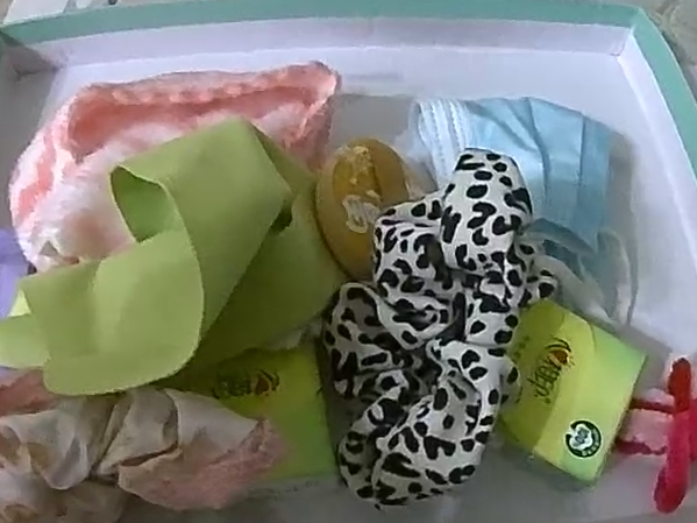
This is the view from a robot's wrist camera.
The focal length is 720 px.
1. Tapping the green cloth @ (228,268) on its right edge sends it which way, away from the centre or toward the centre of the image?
Away from the centre
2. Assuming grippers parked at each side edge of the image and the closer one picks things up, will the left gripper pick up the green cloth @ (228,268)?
Yes
